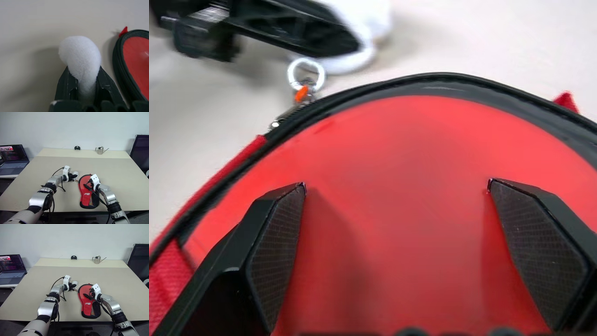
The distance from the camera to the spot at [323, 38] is 14.4cm.
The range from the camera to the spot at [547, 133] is 11.9cm.
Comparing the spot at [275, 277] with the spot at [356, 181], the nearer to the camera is the spot at [275, 277].
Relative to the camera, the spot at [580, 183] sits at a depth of 10.4cm.
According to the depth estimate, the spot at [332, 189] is 10.4cm from the camera.
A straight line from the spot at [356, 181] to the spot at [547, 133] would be 8.6cm long.
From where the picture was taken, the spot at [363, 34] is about 15.5cm away.
